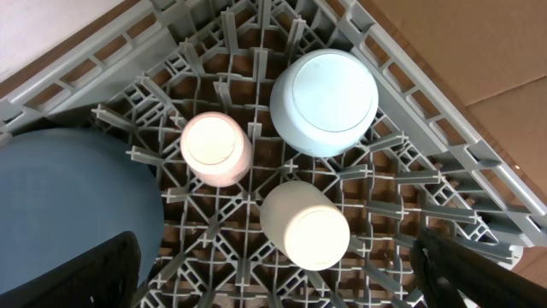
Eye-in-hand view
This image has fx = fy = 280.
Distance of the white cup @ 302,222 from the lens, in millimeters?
Approximately 227 millimeters

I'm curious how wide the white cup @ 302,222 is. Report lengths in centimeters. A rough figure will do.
Approximately 6 centimeters

